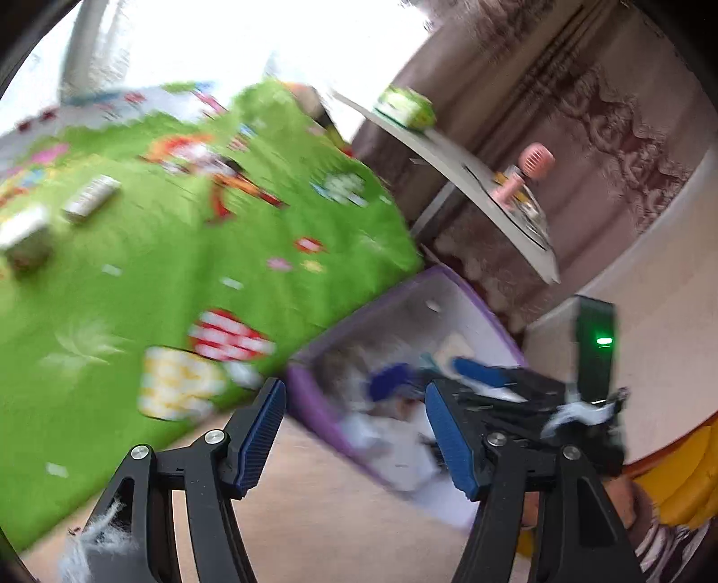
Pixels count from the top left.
Operator: camera to the surface at x=224, y=405 distance pls
Answer in centimetres.
Robot: The surface at x=224, y=405 appears at a camera distance of 17.9 cm.
Operator: Is the surface at x=325, y=322 more remote from the camera than the surface at x=470, y=257? (Y/N)
Robot: N
Operator: Guess how far the surface at x=548, y=261 is from the lens. Answer in centimetres.
Robot: The camera is separated from the surface at x=548, y=261 by 50.4 cm.
Operator: What's the distance to the surface at x=275, y=284 from the camera position? Answer in centimetres.
Robot: The depth of the surface at x=275, y=284 is 25.5 cm.
Operator: Which one is farther, camera-wise: the surface at x=474, y=304 or the surface at x=423, y=192?
Robot: Of the surface at x=474, y=304 and the surface at x=423, y=192, the one with the larger depth is the surface at x=423, y=192.
Operator: What is the true 3D distance from the surface at x=474, y=304 to the surface at x=548, y=261? Answer in centimetres.
Robot: distance from the surface at x=474, y=304 to the surface at x=548, y=261 is roughly 28.3 cm
